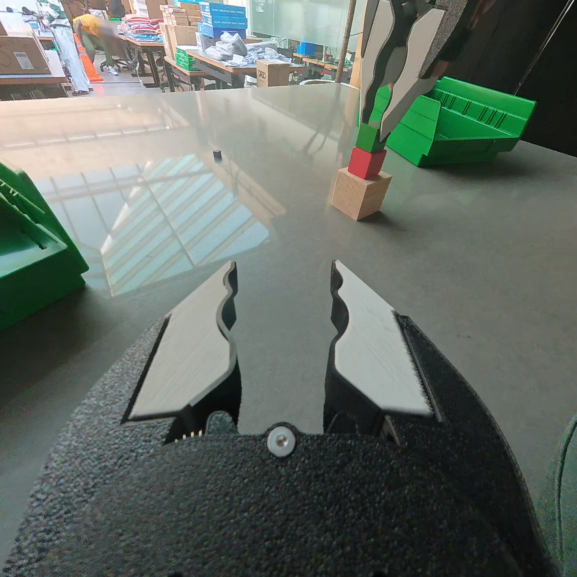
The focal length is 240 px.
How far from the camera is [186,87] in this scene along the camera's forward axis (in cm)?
441.9

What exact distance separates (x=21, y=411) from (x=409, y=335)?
0.239m

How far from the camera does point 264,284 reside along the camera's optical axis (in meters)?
0.246

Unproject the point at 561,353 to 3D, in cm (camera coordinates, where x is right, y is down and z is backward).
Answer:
(23.9, 5.7, -21.2)

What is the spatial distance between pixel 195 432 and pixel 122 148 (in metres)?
0.559

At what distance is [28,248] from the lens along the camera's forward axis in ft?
0.838

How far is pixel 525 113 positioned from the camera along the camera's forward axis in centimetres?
44.7

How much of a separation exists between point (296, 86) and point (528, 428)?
1.126 metres

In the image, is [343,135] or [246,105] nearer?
[343,135]

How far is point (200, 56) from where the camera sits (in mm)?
2382

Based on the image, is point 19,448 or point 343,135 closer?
point 19,448

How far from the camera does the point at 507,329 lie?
0.226 meters

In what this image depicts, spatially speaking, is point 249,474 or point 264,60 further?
point 264,60

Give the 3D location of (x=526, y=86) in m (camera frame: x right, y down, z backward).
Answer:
(1.850, -1.574, -1.885)

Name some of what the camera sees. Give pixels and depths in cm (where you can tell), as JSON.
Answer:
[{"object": "green block", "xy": [370, 138], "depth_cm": 27.7}, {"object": "green bin", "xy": [34, 249]}, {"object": "grey table", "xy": [437, 281], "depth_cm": 26.4}, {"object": "tiny dark cube", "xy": [217, 153], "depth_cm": 43.9}, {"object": "plain wooden cube", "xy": [359, 195], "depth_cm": 31.1}, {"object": "red block", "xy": [366, 163], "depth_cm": 29.2}]

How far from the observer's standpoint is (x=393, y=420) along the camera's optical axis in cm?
6.1

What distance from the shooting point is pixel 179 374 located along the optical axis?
0.071 m

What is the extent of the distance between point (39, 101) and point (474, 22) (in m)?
0.898
